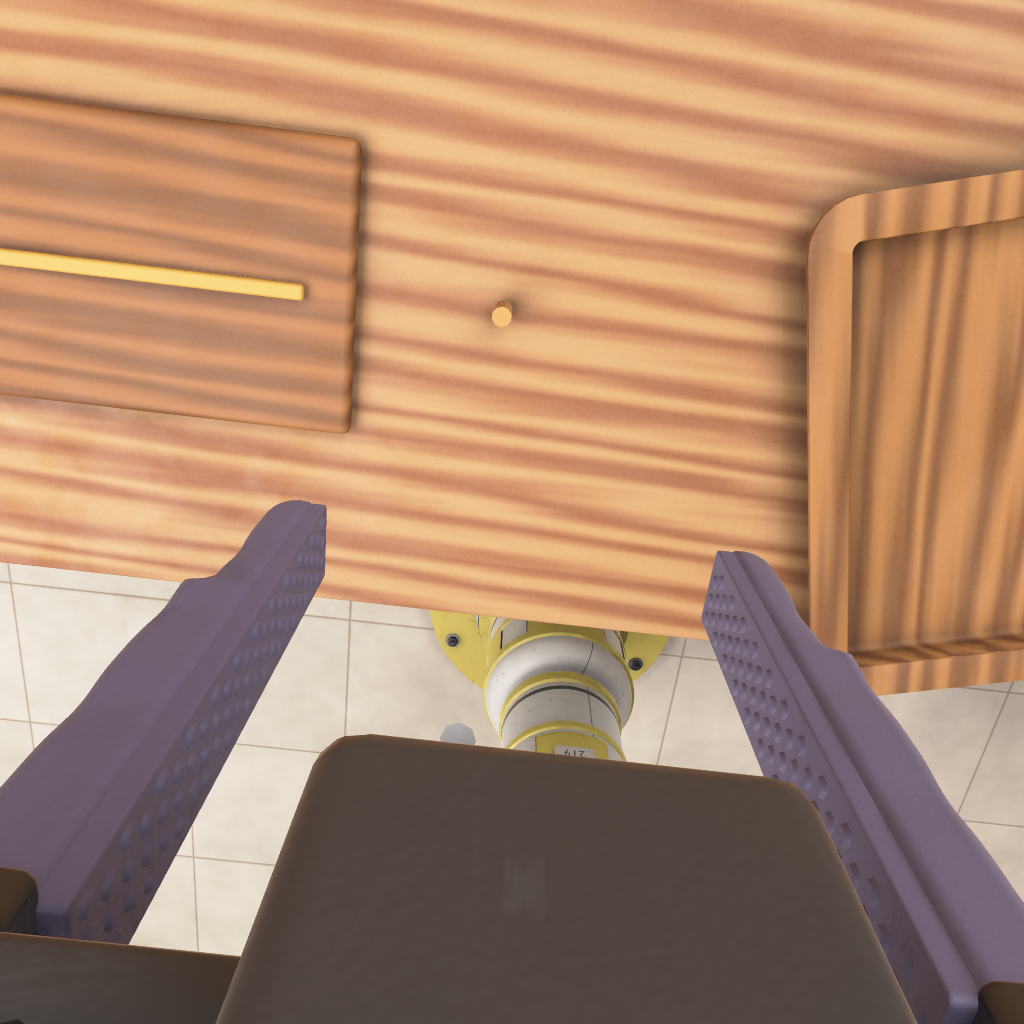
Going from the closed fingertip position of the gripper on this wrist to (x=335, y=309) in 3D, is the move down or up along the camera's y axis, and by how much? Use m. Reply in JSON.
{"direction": "up", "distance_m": 0.136}

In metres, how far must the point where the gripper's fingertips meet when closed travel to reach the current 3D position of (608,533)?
0.397

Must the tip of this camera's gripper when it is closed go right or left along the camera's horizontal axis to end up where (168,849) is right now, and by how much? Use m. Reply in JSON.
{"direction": "left", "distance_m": 0.042}

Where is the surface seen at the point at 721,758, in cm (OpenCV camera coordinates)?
(39.9, 47.0, 151.5)

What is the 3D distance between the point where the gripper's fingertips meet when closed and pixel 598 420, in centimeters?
37.2

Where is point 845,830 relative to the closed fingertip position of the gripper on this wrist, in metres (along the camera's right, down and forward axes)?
(0.039, 0.028, -0.072)

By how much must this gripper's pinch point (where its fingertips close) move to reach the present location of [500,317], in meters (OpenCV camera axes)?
(-0.008, -0.127, 0.307)

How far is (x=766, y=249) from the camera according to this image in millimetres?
486

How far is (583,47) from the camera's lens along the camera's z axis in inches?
17.62

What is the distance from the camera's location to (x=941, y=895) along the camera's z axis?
0.275 ft

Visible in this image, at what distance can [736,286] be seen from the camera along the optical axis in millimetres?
495

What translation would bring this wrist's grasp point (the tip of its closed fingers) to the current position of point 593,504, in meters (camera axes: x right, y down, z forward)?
(0.055, -0.016, 0.383)

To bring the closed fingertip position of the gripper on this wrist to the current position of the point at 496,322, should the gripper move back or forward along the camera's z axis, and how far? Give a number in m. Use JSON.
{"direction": "forward", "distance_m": 0.308}

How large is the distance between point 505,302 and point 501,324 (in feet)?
0.080

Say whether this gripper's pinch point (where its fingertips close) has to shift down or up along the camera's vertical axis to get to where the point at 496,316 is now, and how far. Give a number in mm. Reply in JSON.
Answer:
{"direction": "up", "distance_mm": 128}

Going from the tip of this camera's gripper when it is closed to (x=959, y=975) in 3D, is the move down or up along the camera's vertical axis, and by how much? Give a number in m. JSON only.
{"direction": "down", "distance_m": 0.034}

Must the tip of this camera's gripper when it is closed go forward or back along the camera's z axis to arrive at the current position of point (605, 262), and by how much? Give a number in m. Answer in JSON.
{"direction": "forward", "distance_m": 0.323}

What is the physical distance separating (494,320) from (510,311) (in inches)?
0.45

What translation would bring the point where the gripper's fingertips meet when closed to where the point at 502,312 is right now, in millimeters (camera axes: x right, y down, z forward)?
(-7, -130, 306)
